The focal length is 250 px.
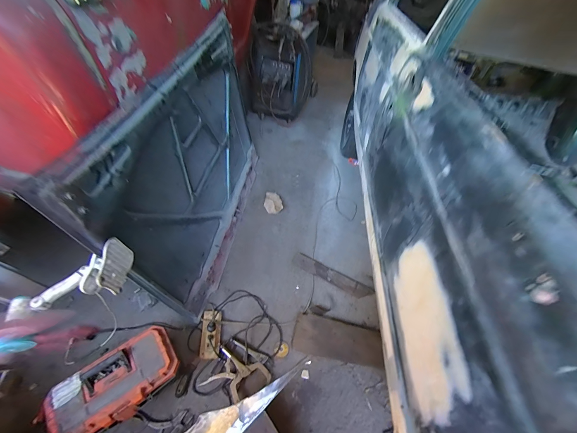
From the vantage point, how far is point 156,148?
2.772 ft

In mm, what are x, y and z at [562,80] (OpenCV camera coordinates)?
(1785, -888, 1619)

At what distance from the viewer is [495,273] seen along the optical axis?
342mm

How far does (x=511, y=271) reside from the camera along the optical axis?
0.32 meters

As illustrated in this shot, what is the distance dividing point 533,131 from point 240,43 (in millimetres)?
2006

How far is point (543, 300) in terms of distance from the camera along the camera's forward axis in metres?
0.28

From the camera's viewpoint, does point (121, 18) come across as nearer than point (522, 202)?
No

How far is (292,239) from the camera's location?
4.873 feet

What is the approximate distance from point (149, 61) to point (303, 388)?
1.35 meters

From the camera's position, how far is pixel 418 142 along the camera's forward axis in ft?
1.98

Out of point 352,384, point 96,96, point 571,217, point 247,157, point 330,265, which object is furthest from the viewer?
point 247,157

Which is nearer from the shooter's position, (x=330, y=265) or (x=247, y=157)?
(x=330, y=265)

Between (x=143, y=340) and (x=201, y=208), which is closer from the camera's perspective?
(x=143, y=340)

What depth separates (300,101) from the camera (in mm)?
1947

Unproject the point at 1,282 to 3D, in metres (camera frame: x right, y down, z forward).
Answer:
(-0.851, 0.197, 0.737)

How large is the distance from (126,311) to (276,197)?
0.98m

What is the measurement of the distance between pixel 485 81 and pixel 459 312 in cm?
218.8

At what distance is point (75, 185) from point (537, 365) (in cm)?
80.6

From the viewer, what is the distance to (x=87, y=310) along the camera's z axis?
41.11 inches

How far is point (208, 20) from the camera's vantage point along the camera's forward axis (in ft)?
3.67

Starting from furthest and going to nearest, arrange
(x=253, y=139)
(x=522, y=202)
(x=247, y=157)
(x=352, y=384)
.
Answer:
(x=253, y=139), (x=247, y=157), (x=352, y=384), (x=522, y=202)

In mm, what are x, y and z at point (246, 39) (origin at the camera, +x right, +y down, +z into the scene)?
(-297, -1255, 1761)

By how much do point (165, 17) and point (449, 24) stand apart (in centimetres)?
91.0
